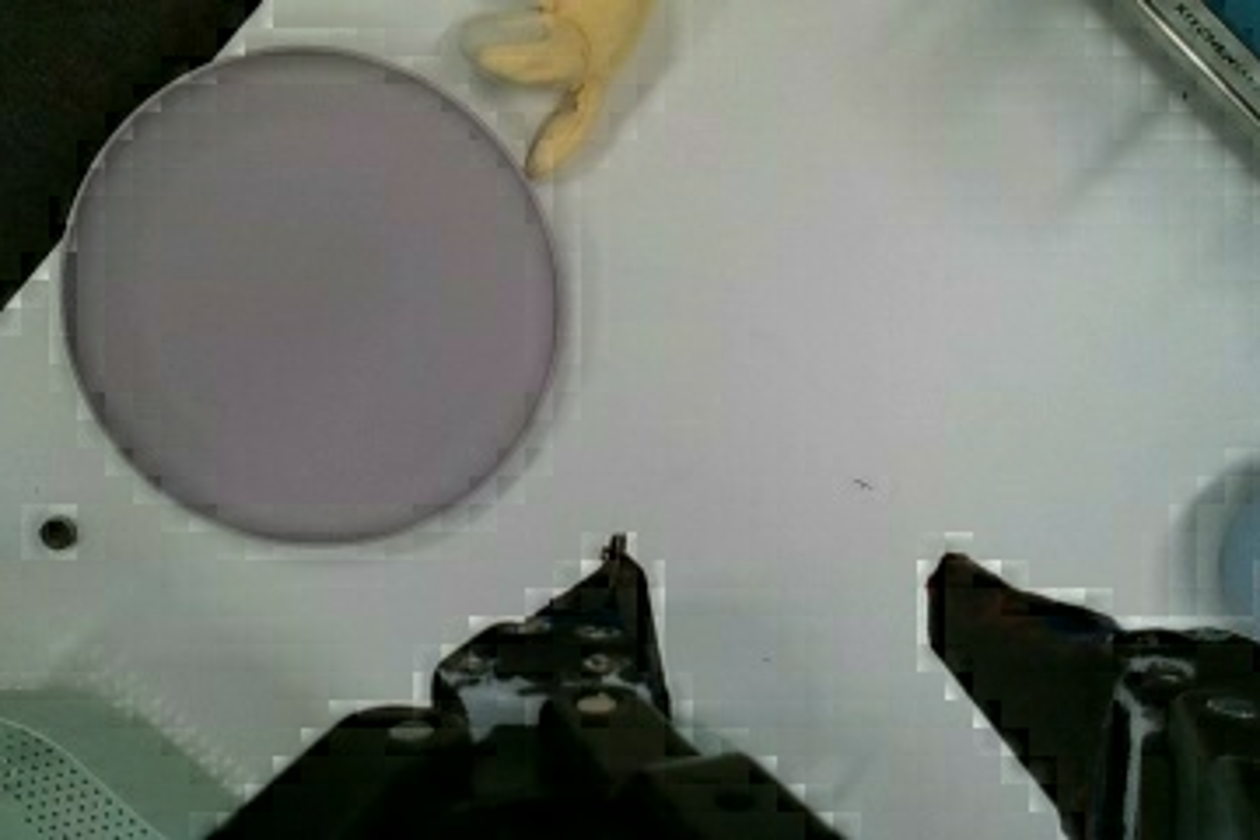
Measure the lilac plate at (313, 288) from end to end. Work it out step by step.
Real span ≈ 21.0 cm
Edges: (64, 295), (558, 295)
Apparent span = 558 − 64 = 494 px
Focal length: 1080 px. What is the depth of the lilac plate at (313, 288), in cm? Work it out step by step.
Distance from the camera = focal length × real span ÷ apparent span = 1080 × 21.0 ÷ 494 = 45.9 cm
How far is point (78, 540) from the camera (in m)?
0.497
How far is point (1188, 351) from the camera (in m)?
0.514
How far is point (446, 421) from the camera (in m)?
0.478
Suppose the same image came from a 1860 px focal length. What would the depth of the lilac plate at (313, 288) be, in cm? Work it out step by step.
Distance from the camera = focal length × real span ÷ apparent span = 1860 × 21.0 ÷ 494 = 79.1 cm
